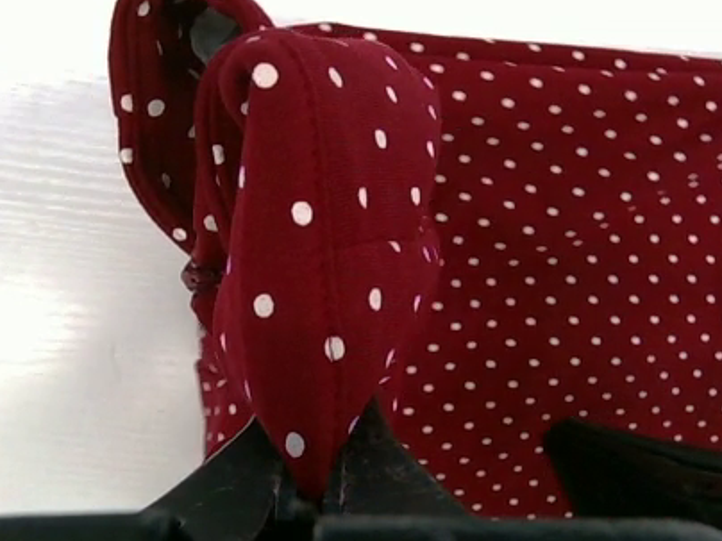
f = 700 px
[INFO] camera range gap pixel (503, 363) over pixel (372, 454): 202 millimetres
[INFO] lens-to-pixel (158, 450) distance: 283 millimetres
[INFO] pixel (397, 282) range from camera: 122 millimetres
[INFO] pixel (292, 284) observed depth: 106 millimetres
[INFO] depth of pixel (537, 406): 303 millimetres
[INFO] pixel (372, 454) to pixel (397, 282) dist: 35 millimetres
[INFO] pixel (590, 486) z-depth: 263 millimetres
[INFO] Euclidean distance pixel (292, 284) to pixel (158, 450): 204 millimetres
